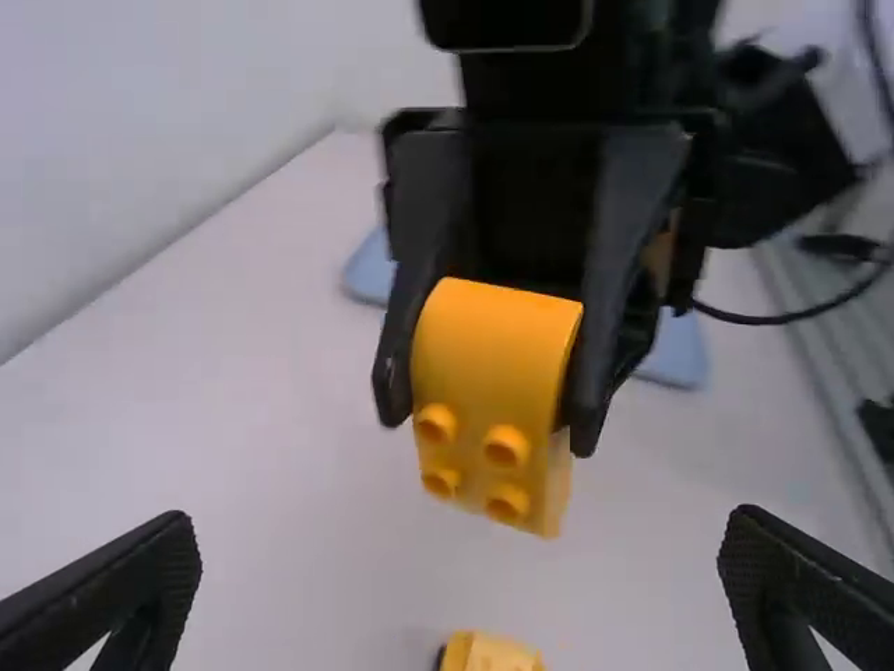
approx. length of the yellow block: 4.8 cm.
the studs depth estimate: 10.3 cm.
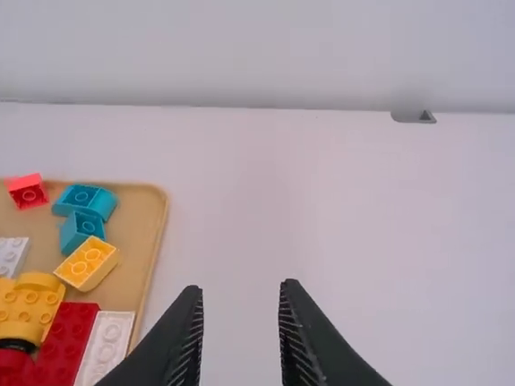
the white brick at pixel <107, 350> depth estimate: 27.0 cm.
